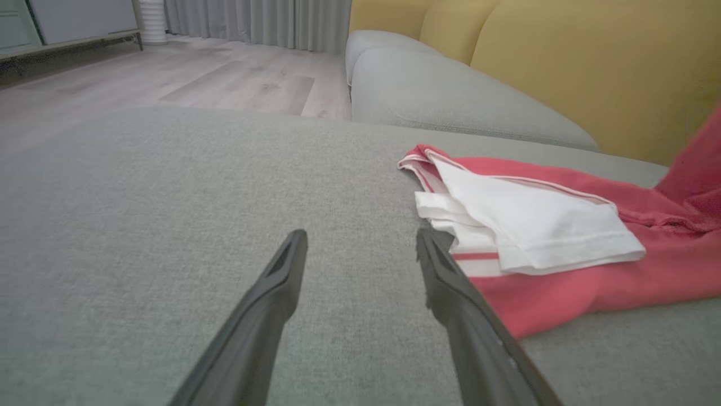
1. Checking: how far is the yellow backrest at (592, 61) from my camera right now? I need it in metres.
The yellow backrest at (592, 61) is at a depth of 0.740 meters.
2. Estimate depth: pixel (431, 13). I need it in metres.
Seen from the camera, pixel (431, 13) lies at a depth of 2.114 meters.
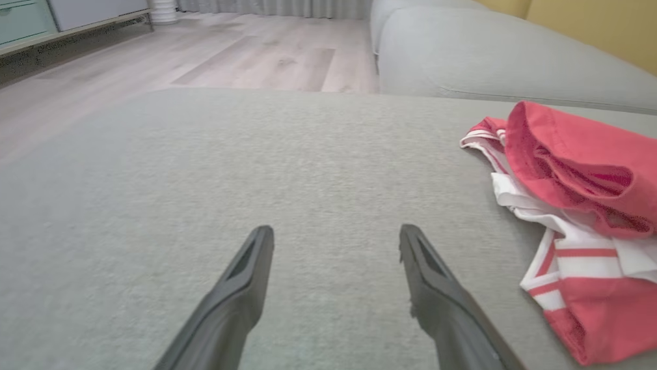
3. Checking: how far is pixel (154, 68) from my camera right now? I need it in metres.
Pixel (154, 68) is at a depth of 1.743 meters.
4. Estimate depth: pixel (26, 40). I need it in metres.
Seen from the camera, pixel (26, 40) lies at a depth of 1.518 meters.
